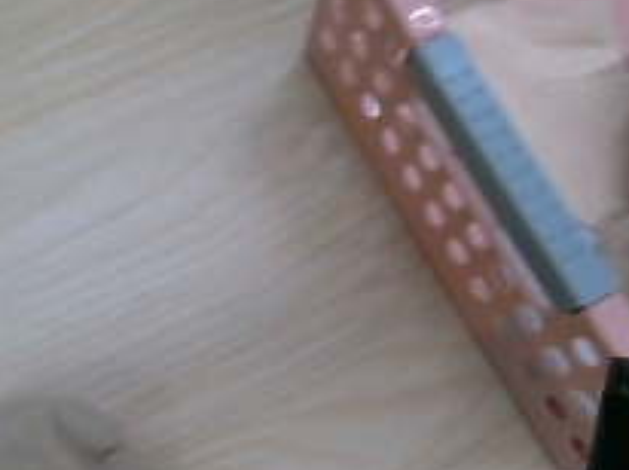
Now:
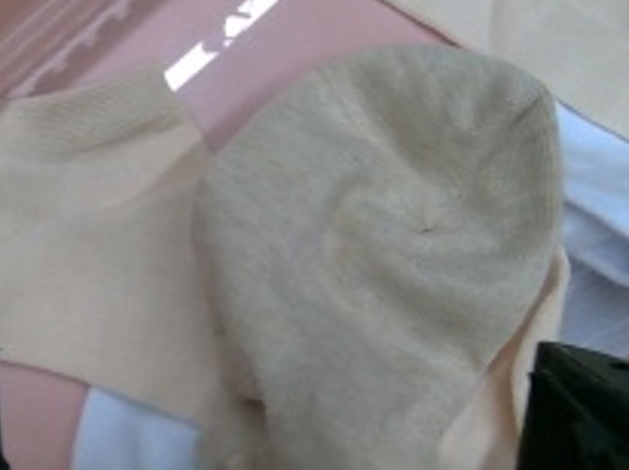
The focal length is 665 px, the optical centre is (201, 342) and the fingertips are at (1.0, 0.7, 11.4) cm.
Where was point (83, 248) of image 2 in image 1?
[534, 100]
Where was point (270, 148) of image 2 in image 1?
out of view
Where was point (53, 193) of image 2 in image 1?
[519, 60]
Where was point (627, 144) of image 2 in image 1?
out of view
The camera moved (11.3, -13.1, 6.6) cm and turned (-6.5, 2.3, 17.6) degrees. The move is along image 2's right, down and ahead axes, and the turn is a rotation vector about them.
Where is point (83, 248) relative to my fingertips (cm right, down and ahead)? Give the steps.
Same point in image 1: (534, 100)
Lens distortion: small
With the camera's turn undone = (534, 100) rotated by (6.5, -2.3, -17.6) degrees = (416, -75)
Parallax in x = 416 − 83 = 333 px
Pixels from centre = 416 − 201 = 215 px
Depth = (focal length × move right − pixels from centre × move ahead) / parallax = (665 × 11.3 − 215 × 6.6) / 333 = (7514.5 − 1419) / 333 = 6095.5 / 333 = 18.3 cm
Right of the camera = (x − centre x) × depth / focal length = (83 − 201) × 18.3 / 665 = -3.2 cm
Down from the camera = (y − centre y) × depth / focal length = (248 − 342) × 18.3 / 665 = -2.6 cm
From the fingertips = (right, down, depth) − fingertips = (-3.2, -2.6, 18.3) − (1.0, 0.7, 11.4) = (-4.2, -3.3, 6.9) cm
Between the fingers? no
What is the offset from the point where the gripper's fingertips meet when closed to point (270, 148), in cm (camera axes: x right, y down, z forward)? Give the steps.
Same point in image 1: out of view, so can't triangulate
Depth ≈ 15.3 cm
Right of the camera = (x − centre x) × depth / focal length = (270 − 201) × 15.3 / 665 = 1.6 cm
Down from the camera = (y − centre y) × depth / focal length = (148 − 342) × 15.3 / 665 = -4.5 cm
From the fingertips = (right, down, depth) − fingertips = (1.6, -4.5, 15.3) − (1.0, 0.7, 11.4) = (0.6, -5.2, 3.9) cm
Between the fingers? no
